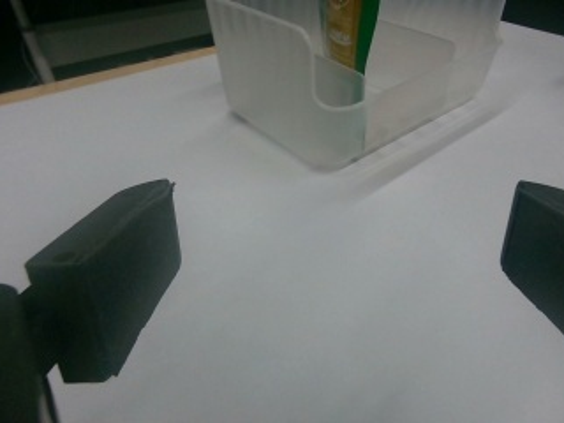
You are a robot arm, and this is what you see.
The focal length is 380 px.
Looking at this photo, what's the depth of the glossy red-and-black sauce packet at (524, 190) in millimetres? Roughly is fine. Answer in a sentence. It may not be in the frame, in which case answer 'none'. none
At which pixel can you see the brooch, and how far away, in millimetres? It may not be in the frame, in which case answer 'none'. none
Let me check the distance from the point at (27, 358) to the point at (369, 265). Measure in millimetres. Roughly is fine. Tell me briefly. Roughly 168 millimeters in a straight line.
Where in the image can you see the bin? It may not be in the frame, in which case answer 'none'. (356, 97)
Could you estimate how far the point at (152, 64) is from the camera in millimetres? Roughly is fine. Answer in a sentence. I'd estimate 455 millimeters.
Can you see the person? No
